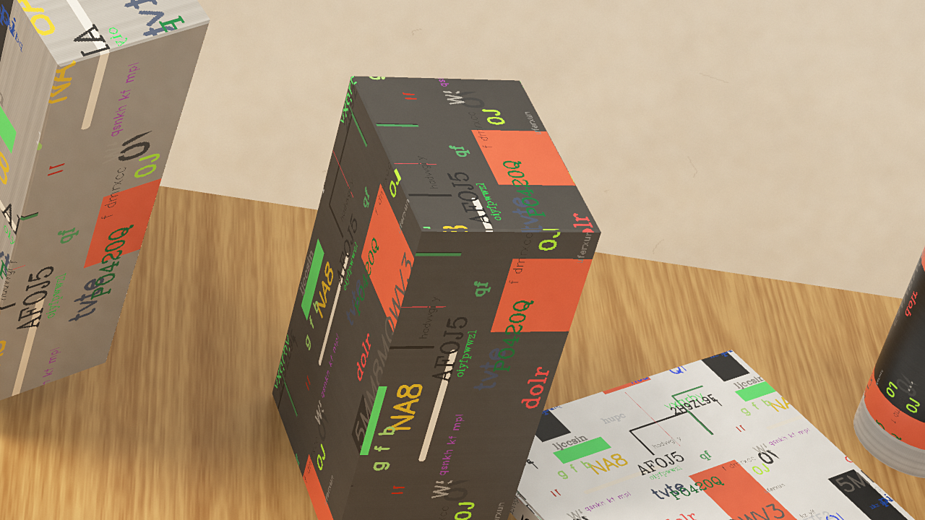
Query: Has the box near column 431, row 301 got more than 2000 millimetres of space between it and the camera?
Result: no
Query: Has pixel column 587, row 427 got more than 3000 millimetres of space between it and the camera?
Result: no
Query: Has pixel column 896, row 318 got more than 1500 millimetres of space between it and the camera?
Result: no
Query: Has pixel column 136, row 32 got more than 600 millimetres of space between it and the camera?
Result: yes
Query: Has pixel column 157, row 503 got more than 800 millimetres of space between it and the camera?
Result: yes
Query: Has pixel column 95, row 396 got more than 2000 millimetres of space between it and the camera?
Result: no
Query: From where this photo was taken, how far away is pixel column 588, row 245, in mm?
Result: I'd say 968 millimetres.
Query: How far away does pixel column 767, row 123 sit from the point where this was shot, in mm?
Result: The depth is 1639 millimetres.
